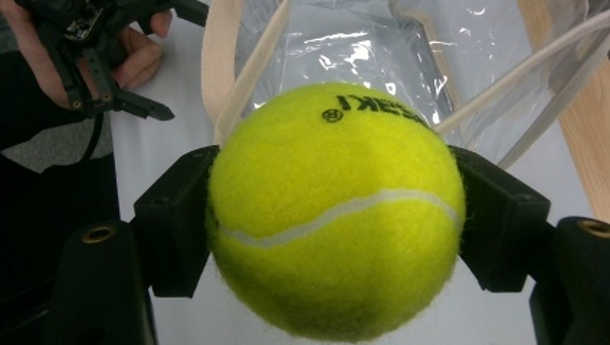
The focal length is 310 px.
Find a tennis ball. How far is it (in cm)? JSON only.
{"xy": [337, 190], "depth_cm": 6.4}
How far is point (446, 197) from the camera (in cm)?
7.2
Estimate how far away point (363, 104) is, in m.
0.079
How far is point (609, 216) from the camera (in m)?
0.331
